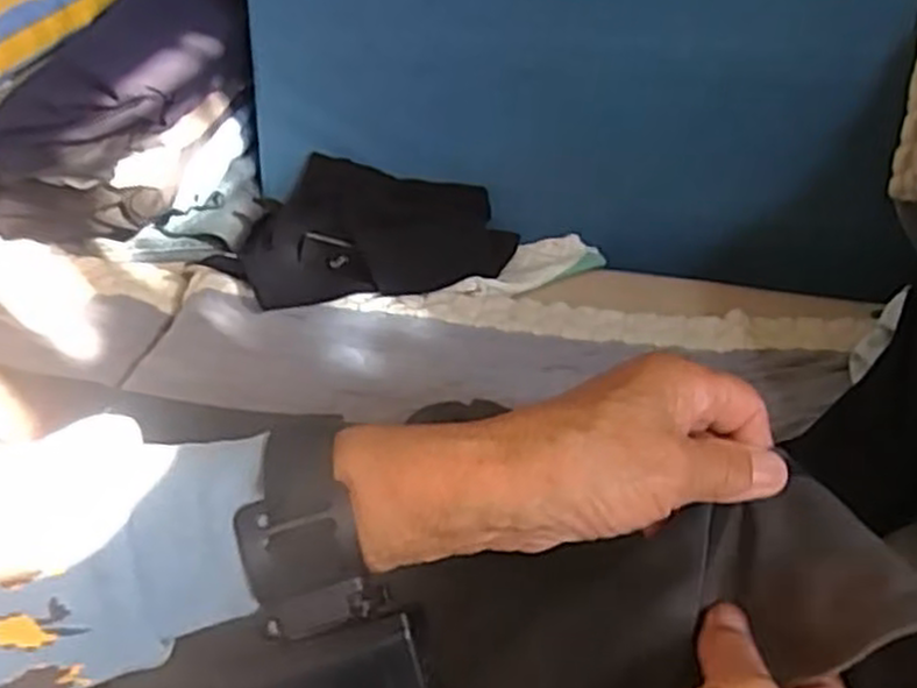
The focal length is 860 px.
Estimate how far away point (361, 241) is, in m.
0.694
